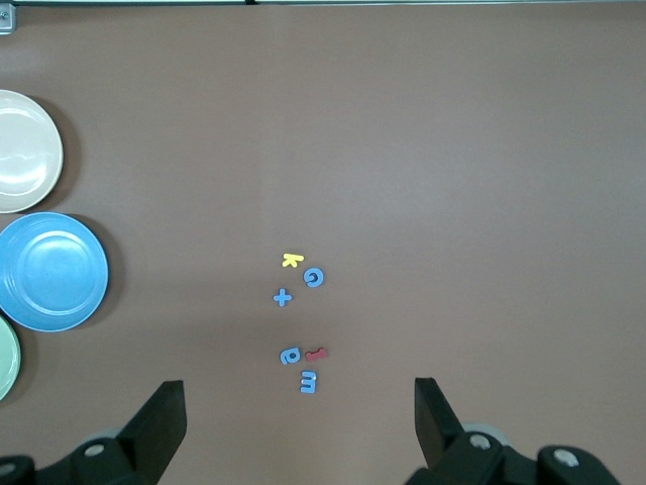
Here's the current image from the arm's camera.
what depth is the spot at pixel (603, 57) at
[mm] Depth: 630 mm.
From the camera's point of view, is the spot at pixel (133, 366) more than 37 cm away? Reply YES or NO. YES
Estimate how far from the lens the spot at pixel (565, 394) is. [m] Around 0.66 m.
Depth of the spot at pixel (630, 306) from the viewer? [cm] It's about 65 cm away.
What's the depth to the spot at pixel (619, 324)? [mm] About 652 mm from the camera.
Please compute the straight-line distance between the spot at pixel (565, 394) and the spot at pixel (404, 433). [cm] It's about 28 cm.
